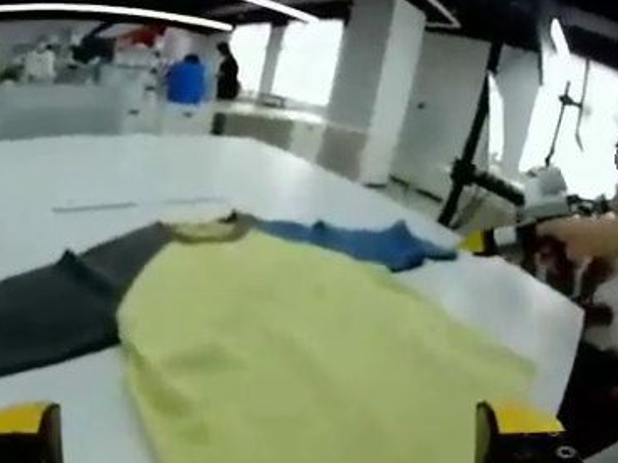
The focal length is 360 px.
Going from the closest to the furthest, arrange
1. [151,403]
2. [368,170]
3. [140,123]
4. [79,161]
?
[151,403]
[79,161]
[140,123]
[368,170]

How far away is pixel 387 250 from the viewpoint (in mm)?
535

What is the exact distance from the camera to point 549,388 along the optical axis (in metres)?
0.299

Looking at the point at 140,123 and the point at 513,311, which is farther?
the point at 140,123

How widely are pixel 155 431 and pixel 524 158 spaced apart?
4.777 metres

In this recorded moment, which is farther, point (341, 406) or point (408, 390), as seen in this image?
point (408, 390)

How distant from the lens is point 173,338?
25.5 cm

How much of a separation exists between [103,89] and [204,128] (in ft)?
5.099

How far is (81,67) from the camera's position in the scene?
4562mm

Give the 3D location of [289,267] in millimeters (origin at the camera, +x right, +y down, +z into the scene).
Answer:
(-22, 42, 412)

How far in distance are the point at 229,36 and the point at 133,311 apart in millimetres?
6855

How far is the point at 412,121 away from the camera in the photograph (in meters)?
4.918

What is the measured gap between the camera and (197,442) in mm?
176

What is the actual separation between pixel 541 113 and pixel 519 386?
4632 mm

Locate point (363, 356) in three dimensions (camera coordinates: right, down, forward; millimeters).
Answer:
(49, 107, 294)

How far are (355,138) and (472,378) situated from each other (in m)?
4.073

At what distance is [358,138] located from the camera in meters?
4.149

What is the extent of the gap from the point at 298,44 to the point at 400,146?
245.9 cm

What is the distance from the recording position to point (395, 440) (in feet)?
0.697

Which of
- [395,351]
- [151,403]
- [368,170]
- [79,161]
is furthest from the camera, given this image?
[368,170]

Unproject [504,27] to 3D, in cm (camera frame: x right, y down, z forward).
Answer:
(269.6, -274.6, 368.3)

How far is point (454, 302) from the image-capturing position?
0.438 metres
